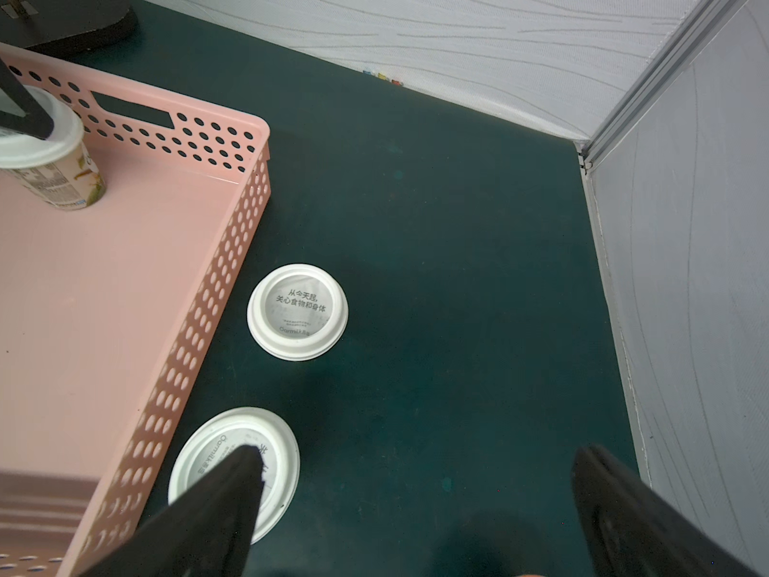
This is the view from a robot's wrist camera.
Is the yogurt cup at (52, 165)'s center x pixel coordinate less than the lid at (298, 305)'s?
yes
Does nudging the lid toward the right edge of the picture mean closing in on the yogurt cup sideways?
no
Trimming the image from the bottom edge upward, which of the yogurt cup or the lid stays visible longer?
the yogurt cup
